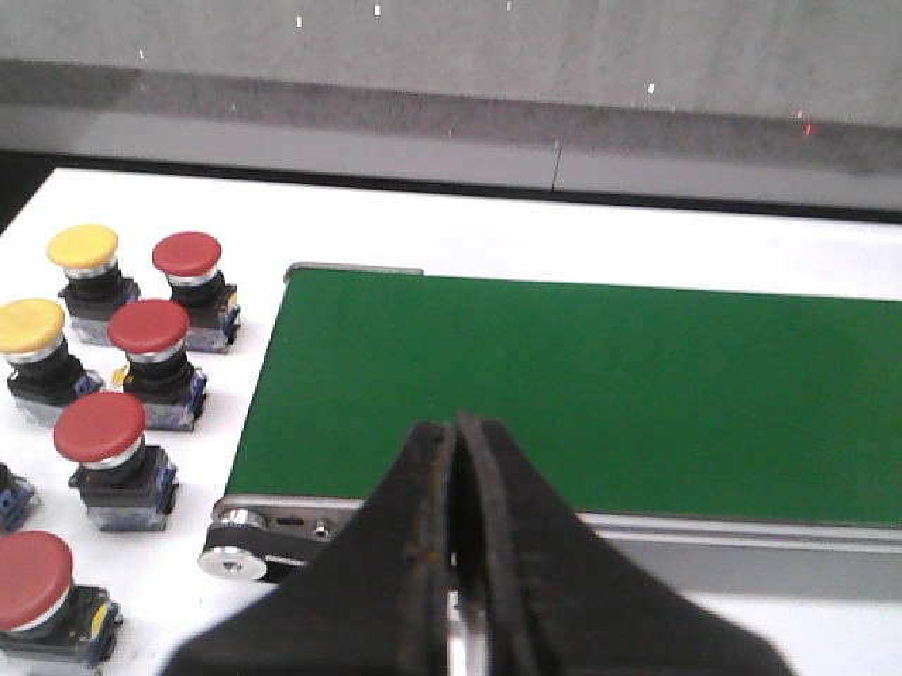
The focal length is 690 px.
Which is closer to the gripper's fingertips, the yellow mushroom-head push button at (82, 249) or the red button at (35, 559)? the red button
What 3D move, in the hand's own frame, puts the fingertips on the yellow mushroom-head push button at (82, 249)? 0.203 m left, then 0.035 m down, then 0.286 m forward
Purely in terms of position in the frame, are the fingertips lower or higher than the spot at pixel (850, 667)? higher
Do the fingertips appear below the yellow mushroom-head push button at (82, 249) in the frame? yes
